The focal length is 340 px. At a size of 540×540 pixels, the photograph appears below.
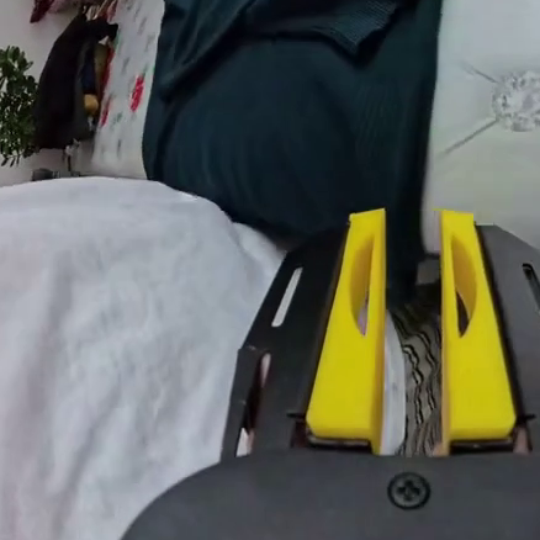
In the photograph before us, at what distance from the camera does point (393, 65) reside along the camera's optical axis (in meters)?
0.20

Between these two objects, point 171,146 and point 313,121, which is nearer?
point 313,121

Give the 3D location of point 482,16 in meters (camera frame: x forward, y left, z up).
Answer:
(0.150, -0.122, 0.161)

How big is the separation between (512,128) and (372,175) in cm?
10.2

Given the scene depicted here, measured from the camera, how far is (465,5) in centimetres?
15.8

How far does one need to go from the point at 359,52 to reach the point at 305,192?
125 mm

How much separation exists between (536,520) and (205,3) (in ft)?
1.90

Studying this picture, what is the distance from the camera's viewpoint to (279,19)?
0.965 feet

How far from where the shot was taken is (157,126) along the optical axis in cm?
54.0

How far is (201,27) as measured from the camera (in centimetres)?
41.7

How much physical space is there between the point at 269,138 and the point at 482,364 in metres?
0.30

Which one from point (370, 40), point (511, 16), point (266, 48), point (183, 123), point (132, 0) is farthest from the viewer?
point (132, 0)

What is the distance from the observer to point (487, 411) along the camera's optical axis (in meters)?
0.06

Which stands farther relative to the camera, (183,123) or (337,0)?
(183,123)

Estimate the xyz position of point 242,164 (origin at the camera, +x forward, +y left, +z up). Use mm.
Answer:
(367, 33, 110)

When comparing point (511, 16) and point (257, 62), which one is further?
point (257, 62)

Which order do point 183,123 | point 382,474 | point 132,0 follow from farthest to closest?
point 132,0, point 183,123, point 382,474

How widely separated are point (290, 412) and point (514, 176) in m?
0.17

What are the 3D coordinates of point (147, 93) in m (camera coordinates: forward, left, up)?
(0.657, 0.273, 0.340)

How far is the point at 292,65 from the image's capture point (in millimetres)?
284

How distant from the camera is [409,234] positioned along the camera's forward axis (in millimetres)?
223

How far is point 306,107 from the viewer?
0.903 feet

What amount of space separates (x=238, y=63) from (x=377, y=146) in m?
0.23
